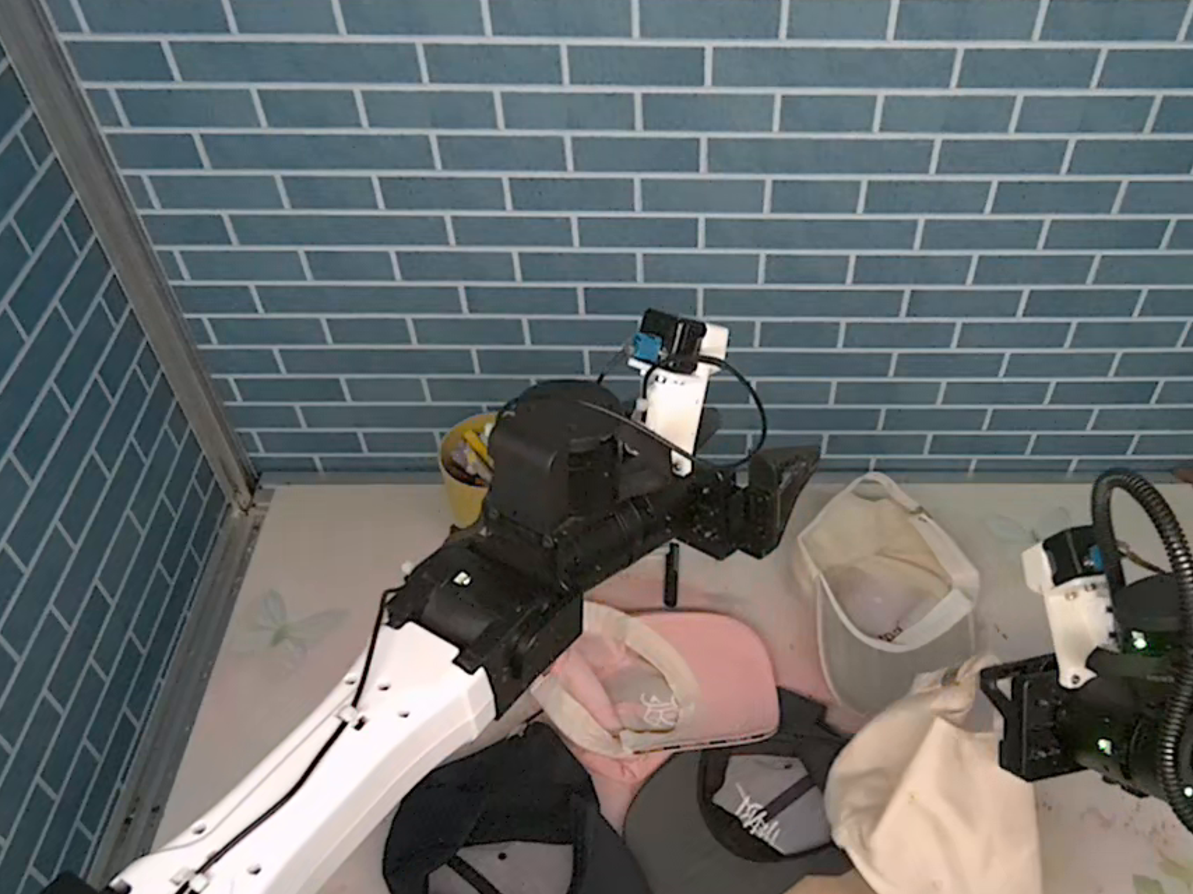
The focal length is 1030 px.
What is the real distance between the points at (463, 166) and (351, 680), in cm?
62.9
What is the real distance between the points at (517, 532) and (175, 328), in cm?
73.0
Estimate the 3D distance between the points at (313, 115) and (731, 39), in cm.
38.0
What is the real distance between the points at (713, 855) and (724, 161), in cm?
63.9
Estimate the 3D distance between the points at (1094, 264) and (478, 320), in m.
0.643
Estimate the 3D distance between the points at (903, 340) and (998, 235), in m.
0.146
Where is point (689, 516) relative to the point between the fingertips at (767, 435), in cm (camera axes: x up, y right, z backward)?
-5.9, -5.3, 7.1
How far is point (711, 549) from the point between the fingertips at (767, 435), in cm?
10.9
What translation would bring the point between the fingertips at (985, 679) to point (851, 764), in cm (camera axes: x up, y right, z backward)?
-7.2, -8.1, -7.1
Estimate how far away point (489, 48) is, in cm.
88.6
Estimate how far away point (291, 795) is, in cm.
45.6
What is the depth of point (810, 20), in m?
0.861
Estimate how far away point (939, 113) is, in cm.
92.4
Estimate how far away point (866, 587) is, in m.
1.129
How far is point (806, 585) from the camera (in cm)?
102.7
